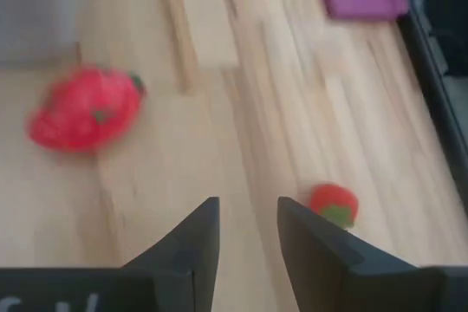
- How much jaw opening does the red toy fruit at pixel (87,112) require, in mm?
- 43 millimetres
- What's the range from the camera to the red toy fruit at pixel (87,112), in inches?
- 6.4 inches
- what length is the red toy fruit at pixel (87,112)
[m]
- 0.076 metres
